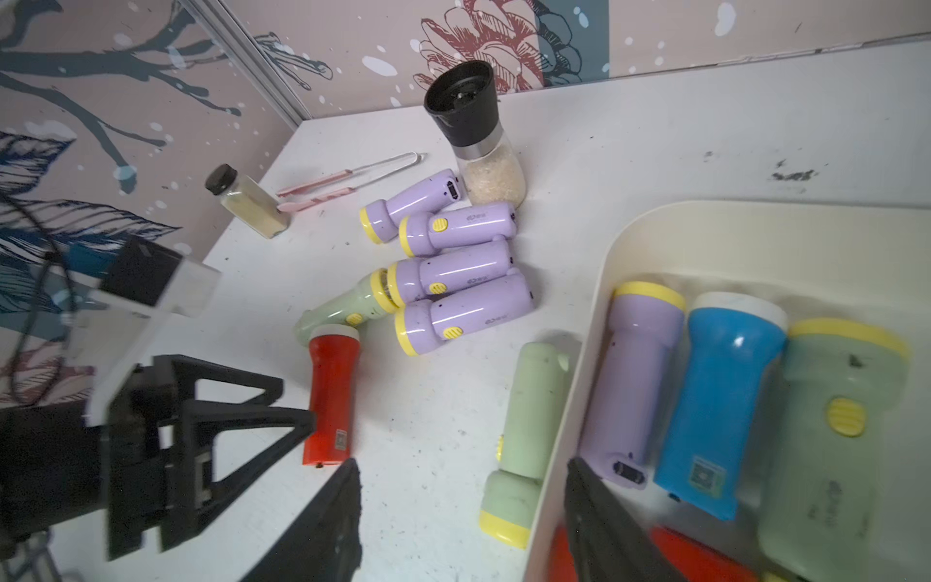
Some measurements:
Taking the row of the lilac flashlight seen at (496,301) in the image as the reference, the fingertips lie below it.
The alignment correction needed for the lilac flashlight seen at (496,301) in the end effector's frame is 26 millimetres to the right and 45 millimetres down.
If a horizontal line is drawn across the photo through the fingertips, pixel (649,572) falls below it.
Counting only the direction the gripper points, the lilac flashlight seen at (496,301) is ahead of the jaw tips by 180 millimetres.
